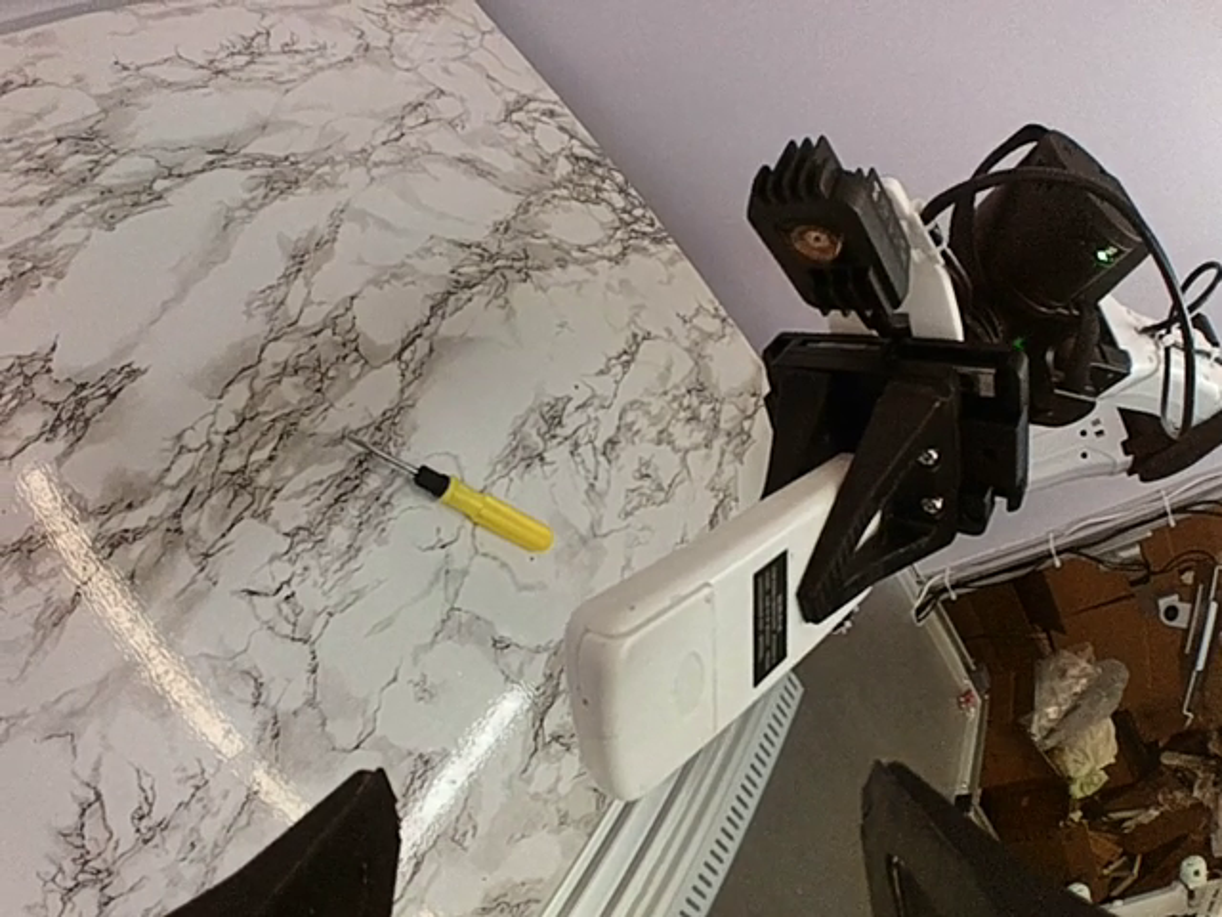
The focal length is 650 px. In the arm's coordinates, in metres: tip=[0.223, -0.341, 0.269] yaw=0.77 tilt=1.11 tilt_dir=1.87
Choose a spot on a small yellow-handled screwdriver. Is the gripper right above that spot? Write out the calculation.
Small yellow-handled screwdriver: at (485, 511)
Going straight down, the gripper lands at: (281, 778)
Offset right in the image ≈ 0.098 m
Offset up in the image ≈ 0.173 m
Image right, in the arm's axes = (cos(yaw), sin(yaw)) = (cos(0.77), sin(0.77)) = (0.718, 0.696)
Image up, in the arm's axes = (-sin(yaw), cos(yaw)) = (-0.696, 0.718)
Move = offset right × image right + offset up × image up = 0.098 × (0.718, 0.696) + 0.173 × (-0.696, 0.718) = (-0.050, 0.192) m
Target = tip + move = (0.223, -0.341) + (-0.050, 0.192) = (0.173, -0.149) m
Length of the move = √((-0.050)² + 0.192²) = 0.198 m
Lined up (within 0.02 m)? 0.198 ≥ 0.02, so no
